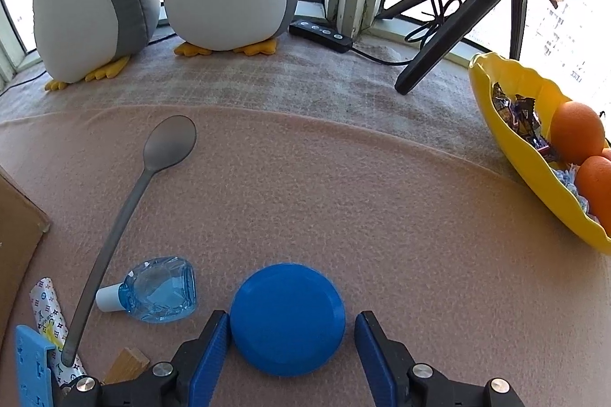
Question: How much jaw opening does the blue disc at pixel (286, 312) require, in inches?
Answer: 1.9 inches

